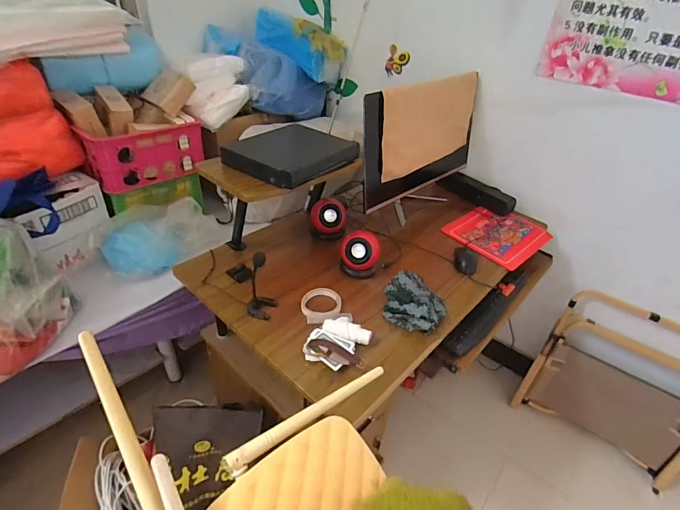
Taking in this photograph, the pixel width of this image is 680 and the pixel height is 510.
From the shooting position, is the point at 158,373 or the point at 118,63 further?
the point at 158,373

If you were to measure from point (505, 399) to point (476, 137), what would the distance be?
1038 mm

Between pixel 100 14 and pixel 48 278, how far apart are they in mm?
716

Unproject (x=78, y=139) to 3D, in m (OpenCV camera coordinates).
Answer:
(-0.752, -0.334, 1.167)

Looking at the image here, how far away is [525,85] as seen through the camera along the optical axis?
122.3cm

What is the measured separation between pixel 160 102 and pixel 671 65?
57.42 inches

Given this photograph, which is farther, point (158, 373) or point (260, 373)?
point (158, 373)

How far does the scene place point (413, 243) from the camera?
116.7 centimetres

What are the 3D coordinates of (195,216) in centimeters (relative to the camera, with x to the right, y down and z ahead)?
(-44.5, -11.8, 124.1)

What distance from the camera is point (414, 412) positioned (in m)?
1.613

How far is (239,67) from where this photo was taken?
1400 mm

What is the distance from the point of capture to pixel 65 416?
1356mm

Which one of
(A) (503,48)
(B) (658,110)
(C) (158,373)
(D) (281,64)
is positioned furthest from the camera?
(C) (158,373)

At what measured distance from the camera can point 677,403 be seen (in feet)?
3.931

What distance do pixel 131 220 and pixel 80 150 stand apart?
23.9 centimetres

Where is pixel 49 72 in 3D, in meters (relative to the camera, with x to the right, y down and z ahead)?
(-0.800, -0.504, 1.124)

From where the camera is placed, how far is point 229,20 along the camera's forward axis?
1.592 meters

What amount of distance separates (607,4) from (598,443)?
4.655ft

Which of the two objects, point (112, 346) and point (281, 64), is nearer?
point (112, 346)

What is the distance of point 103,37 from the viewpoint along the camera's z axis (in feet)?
3.685

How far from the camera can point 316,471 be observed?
1.168ft

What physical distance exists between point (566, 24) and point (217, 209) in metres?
1.242

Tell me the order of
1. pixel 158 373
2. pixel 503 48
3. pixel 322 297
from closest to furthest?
pixel 322 297
pixel 503 48
pixel 158 373
